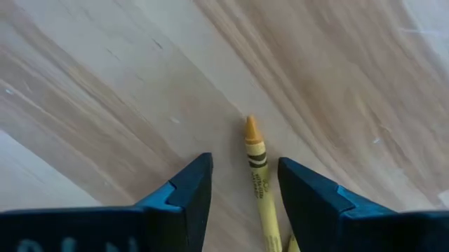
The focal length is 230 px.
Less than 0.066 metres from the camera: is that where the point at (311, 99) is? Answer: No
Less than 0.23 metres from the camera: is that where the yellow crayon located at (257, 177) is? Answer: Yes
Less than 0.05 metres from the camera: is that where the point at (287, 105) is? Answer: No
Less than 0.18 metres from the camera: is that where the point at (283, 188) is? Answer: Yes
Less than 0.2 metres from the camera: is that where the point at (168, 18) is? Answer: Yes
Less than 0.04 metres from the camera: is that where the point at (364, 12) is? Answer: No
